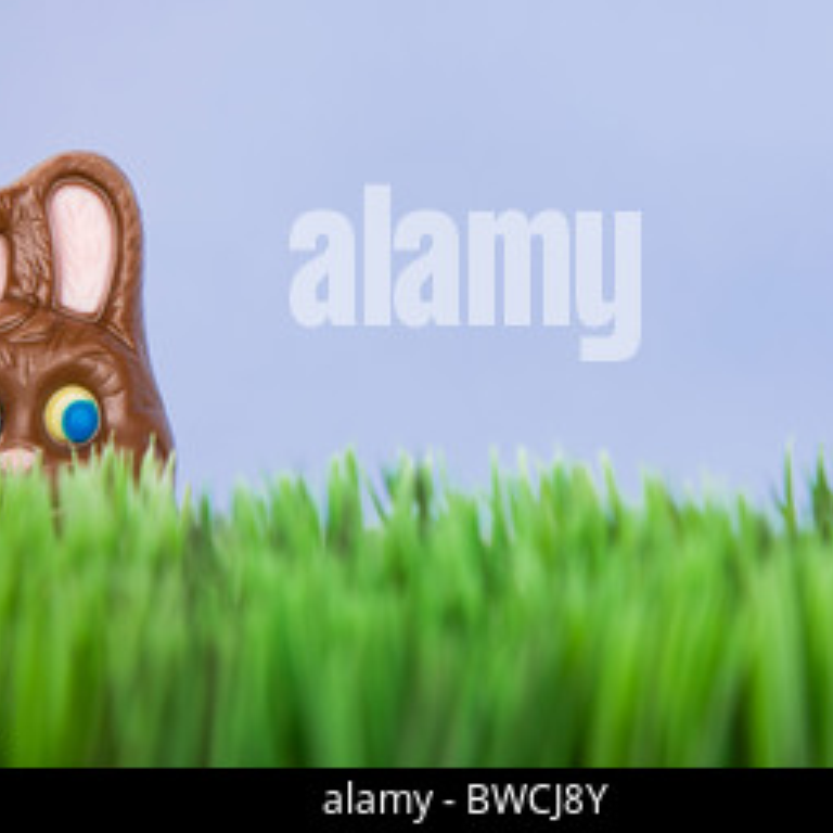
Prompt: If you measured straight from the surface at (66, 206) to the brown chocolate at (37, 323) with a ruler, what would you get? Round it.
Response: 3 cm

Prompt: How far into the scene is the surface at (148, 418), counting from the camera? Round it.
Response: 56 cm

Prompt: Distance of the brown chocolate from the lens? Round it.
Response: 56 cm

